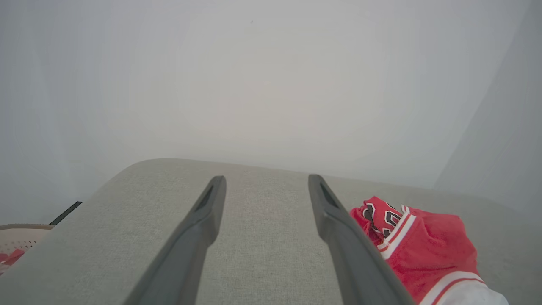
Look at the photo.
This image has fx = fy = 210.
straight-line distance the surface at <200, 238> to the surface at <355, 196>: 0.411 m.
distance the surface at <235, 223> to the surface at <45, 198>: 0.768 m.
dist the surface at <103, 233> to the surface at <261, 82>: 0.475 m.
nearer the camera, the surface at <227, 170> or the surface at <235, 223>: The surface at <235, 223>.
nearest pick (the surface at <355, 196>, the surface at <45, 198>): The surface at <355, 196>.
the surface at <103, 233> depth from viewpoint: 0.289 m.
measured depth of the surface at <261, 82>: 0.586 m.
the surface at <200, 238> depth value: 0.071 m.
